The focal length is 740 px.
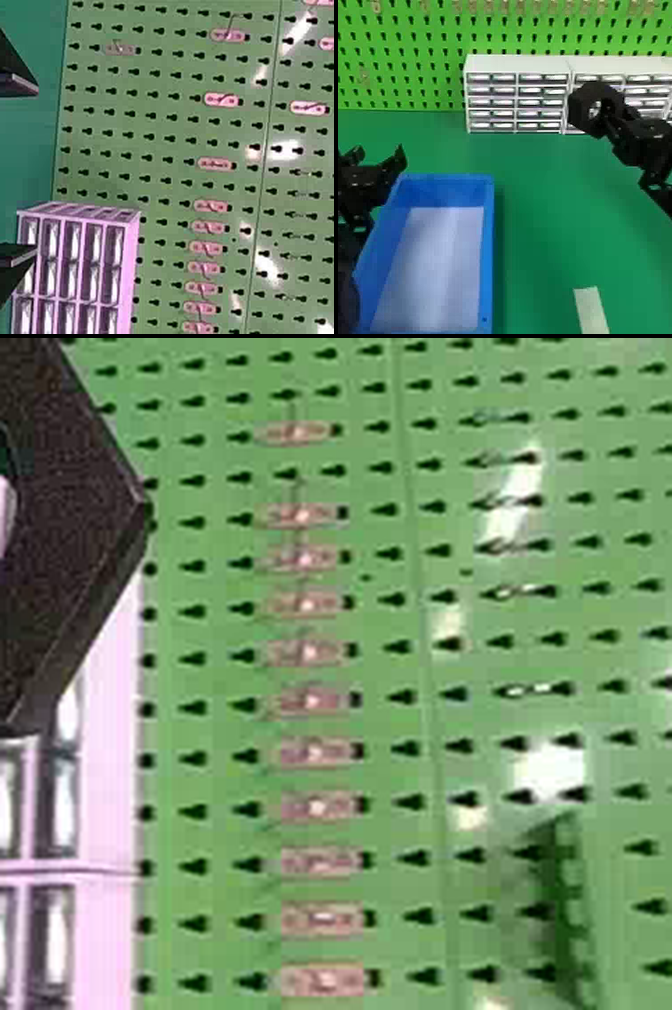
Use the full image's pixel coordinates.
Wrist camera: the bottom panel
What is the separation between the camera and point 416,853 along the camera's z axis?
2.222ft

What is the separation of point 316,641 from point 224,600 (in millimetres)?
103

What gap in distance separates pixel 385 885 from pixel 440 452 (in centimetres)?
44.3

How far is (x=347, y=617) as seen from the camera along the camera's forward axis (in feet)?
2.411

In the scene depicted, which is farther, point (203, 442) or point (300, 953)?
point (203, 442)

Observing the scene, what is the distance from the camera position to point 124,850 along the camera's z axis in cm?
62.6

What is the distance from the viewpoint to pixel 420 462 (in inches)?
30.92

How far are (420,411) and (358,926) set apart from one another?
52.9 cm

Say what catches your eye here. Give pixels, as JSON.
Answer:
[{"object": "nut", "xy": [77, 514]}]

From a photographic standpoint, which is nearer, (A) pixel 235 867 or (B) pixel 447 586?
(A) pixel 235 867

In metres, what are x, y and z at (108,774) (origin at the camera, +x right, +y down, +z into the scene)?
(-0.189, 0.084, 0.598)

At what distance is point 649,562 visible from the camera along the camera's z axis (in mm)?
754

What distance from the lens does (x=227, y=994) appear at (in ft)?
2.078

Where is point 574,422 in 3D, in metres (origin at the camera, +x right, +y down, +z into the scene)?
(0.248, -0.265, 0.800)

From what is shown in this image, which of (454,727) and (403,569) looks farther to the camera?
(403,569)

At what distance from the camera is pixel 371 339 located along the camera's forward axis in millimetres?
829

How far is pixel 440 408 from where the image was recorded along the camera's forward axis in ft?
2.639

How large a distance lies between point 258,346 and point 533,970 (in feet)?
2.285
